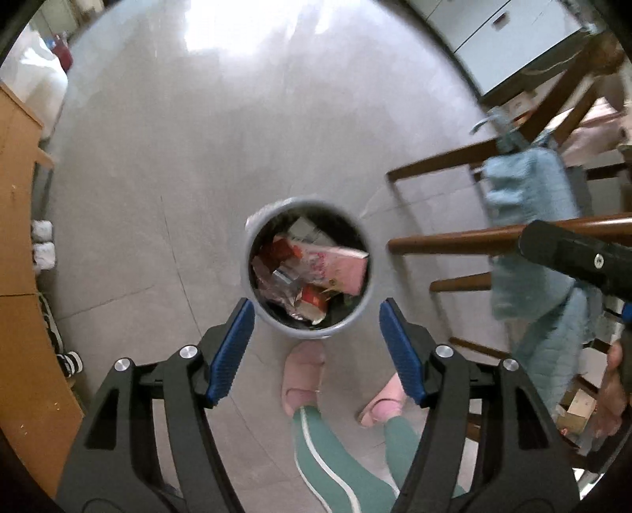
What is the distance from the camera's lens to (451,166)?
0.495m

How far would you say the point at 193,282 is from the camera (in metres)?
0.559

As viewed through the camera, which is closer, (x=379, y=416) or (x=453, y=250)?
(x=453, y=250)

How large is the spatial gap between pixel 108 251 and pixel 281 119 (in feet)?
2.107

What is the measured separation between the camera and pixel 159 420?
0.483 meters

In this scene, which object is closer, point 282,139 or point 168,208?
point 168,208

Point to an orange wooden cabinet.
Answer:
(20, 237)

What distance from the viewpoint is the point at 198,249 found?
570 mm

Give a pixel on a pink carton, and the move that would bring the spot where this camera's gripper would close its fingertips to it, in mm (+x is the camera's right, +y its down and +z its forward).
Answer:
(340, 266), offset (38, -4, 272)

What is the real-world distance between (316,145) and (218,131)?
0.960 feet

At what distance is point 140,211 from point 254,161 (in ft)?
1.158

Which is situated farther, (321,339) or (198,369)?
(321,339)

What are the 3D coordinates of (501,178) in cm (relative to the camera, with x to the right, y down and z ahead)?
(35.6, -13.4, 35.9)

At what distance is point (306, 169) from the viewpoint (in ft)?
2.139

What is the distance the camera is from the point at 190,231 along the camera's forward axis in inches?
22.37

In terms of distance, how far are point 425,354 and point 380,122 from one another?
81.9 cm

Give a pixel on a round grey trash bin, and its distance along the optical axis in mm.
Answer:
(277, 326), 361 mm

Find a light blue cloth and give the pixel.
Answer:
[528,217]

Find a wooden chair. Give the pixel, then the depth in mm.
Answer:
[454, 237], 447 mm

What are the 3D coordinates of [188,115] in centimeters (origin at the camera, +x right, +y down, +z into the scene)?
(-39.2, -40.3, 58.7)

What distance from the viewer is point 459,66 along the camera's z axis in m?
0.893

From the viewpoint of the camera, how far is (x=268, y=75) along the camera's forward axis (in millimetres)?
658
